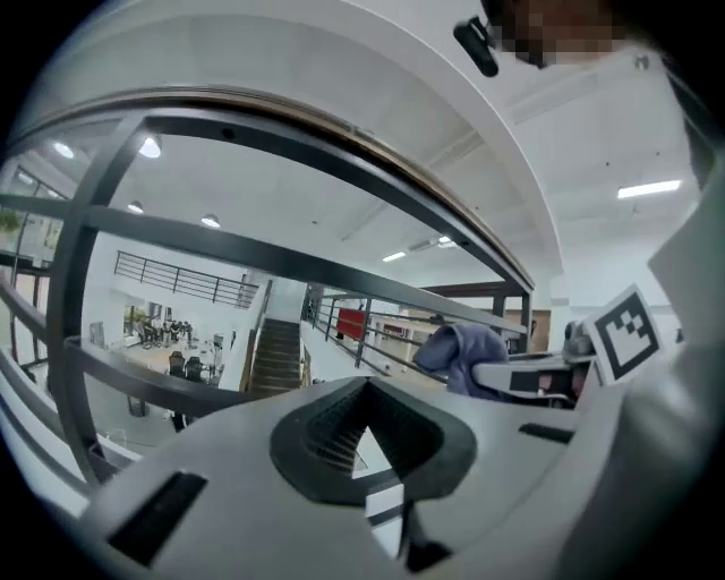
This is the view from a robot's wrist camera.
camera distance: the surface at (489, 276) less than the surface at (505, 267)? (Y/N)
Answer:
N.
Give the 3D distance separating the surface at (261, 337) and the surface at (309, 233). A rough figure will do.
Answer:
It's about 4.0 metres.
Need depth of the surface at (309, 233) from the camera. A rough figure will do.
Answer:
The depth is 6.0 metres.
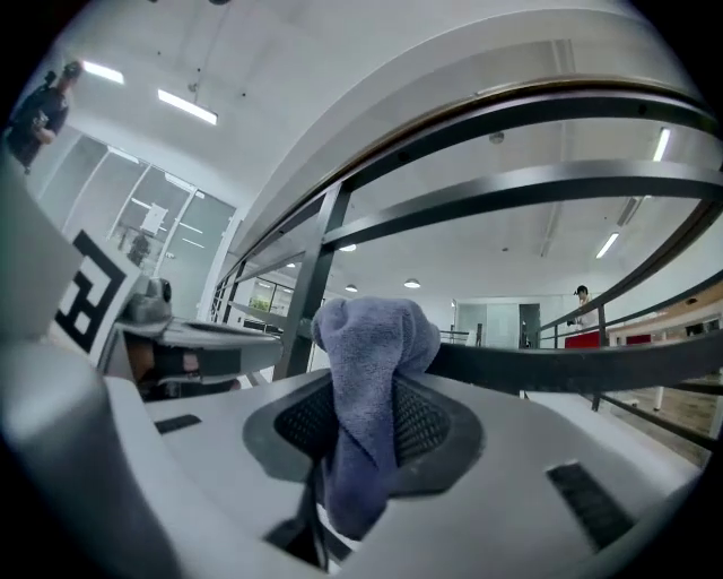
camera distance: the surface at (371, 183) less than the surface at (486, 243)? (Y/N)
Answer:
Y.
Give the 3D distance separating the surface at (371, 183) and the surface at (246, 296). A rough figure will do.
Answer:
It's about 6.0 metres.
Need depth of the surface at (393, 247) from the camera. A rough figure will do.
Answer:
The depth is 6.0 metres.
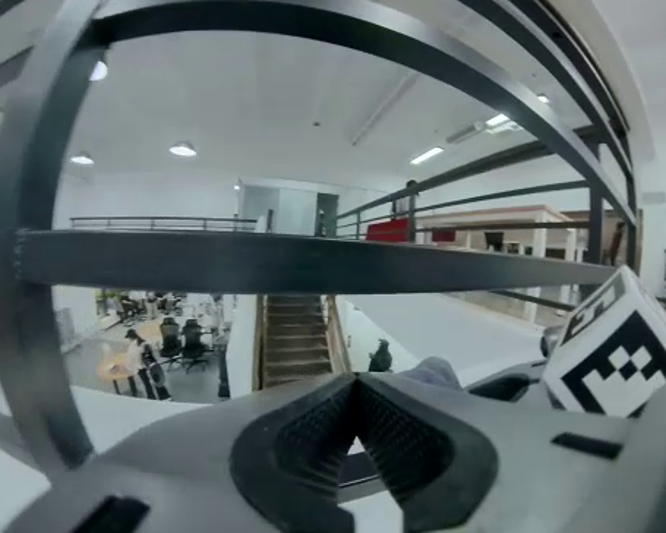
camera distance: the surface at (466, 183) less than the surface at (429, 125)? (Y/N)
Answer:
N.
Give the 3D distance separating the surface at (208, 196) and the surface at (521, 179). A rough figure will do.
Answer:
It's about 8.1 metres.
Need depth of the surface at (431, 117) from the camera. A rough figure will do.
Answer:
The depth is 4.1 metres.
